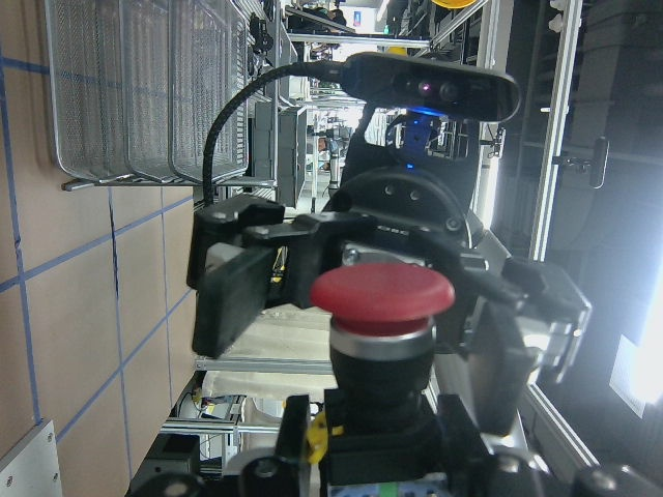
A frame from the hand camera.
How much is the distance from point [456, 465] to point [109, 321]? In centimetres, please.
80.0
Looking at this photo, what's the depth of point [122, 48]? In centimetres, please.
63.3
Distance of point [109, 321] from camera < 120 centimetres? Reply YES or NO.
YES
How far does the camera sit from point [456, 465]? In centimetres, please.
10.9
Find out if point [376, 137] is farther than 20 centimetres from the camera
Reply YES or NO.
YES
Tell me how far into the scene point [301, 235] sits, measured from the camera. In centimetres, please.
18.1
